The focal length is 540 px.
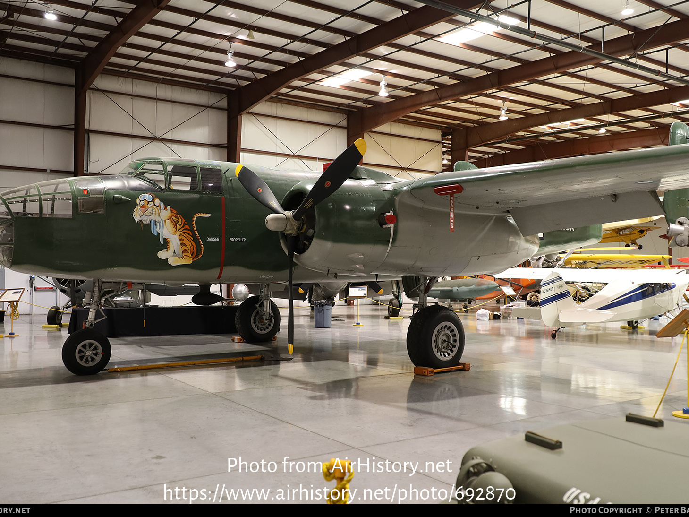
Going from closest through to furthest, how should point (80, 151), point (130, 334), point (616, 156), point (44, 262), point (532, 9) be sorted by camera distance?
1. point (616, 156)
2. point (44, 262)
3. point (130, 334)
4. point (532, 9)
5. point (80, 151)

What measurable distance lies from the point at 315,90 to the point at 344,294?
14.1m

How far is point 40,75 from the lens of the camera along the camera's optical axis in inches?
914

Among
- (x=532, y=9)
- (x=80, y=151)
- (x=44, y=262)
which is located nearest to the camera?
(x=44, y=262)

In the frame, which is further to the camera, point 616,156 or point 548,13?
point 548,13

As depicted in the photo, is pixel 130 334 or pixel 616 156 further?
pixel 130 334

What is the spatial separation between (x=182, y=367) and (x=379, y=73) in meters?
18.2

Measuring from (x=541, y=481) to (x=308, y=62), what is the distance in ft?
73.9

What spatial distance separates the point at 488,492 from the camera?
5.51 feet

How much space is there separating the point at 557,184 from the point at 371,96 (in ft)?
69.6

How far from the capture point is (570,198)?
8722mm

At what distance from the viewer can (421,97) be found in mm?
26489

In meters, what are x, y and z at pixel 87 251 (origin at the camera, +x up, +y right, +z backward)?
(0.11, -3.99, -8.28)

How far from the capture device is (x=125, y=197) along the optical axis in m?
8.62

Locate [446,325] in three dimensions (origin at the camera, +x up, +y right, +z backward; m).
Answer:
(-1.17, 1.79, -9.45)

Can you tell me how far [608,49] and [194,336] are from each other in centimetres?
1784

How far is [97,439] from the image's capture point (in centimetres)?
526

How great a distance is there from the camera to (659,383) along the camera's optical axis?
859 centimetres

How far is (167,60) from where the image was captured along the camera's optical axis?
2307 centimetres

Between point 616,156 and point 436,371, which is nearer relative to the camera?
point 616,156

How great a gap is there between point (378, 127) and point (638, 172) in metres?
23.7

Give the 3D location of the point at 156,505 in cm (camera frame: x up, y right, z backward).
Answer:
(-142, -108, -308)

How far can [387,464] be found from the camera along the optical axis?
453 cm
